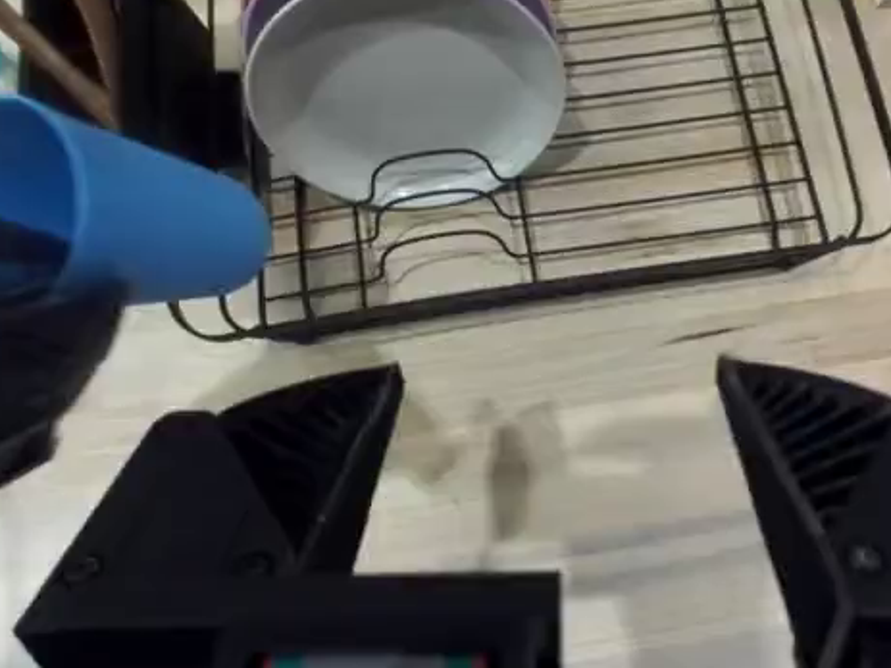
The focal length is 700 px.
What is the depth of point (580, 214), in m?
0.476
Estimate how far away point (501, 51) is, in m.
0.396
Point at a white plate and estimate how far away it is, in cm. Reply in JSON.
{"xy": [407, 62], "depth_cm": 39.3}
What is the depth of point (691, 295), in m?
0.466
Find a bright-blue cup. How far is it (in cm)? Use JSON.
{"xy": [162, 224], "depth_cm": 25.5}
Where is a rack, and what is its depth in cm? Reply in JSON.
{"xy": [691, 183], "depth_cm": 48.3}
